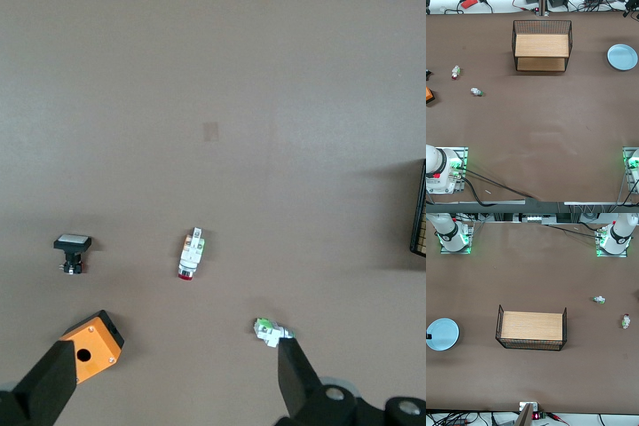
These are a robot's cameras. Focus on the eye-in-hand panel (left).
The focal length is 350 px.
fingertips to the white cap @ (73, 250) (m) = 0.416
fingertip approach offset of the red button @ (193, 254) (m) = 0.369
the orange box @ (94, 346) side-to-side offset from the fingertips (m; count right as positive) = -0.152
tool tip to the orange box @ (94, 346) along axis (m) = 0.344
